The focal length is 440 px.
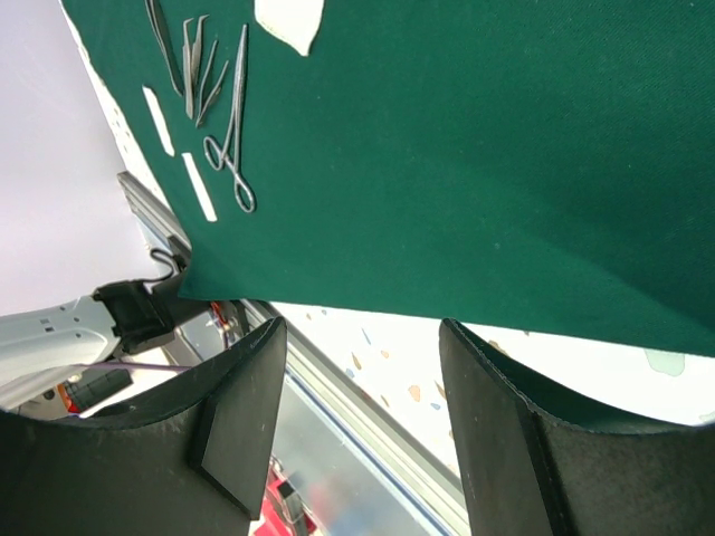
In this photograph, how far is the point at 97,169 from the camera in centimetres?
70.0

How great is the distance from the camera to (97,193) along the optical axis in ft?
2.36

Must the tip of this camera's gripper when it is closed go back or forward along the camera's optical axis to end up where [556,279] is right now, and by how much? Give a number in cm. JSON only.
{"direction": "forward", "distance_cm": 2.2}

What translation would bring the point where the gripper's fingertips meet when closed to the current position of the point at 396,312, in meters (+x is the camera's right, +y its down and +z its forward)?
(0.020, 0.005, 0.124)

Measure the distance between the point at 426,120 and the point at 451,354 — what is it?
103 millimetres

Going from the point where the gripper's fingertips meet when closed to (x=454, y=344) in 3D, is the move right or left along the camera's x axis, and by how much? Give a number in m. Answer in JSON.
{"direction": "right", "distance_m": 0.027}

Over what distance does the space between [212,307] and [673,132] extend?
561mm

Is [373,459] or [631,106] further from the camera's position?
[373,459]

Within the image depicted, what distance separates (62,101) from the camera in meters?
0.62

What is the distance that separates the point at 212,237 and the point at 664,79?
1.466 feet

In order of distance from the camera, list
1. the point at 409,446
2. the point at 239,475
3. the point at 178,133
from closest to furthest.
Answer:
the point at 239,475 < the point at 409,446 < the point at 178,133

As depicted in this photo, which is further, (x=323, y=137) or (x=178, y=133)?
(x=178, y=133)

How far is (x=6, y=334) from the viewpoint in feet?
1.35

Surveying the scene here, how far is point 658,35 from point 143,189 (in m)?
0.71

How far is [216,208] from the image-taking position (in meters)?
0.43

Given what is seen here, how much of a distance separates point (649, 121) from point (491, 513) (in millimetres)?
112

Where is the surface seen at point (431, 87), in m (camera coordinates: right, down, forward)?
(0.026, -0.074, 0.173)

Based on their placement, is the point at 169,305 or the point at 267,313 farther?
the point at 169,305

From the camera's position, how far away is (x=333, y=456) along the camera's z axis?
0.53 m

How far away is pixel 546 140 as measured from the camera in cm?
14.8

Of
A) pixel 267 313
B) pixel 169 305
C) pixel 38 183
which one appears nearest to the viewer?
pixel 267 313

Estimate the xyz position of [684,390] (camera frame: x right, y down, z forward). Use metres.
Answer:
(0.113, 0.041, 0.154)

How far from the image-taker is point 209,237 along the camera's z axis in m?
0.49

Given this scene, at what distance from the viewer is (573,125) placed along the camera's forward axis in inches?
5.46

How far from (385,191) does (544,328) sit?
10.1 cm

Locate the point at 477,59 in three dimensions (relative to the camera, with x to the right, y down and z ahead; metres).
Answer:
(0.039, -0.075, 0.153)

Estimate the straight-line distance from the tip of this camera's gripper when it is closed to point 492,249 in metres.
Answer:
0.07
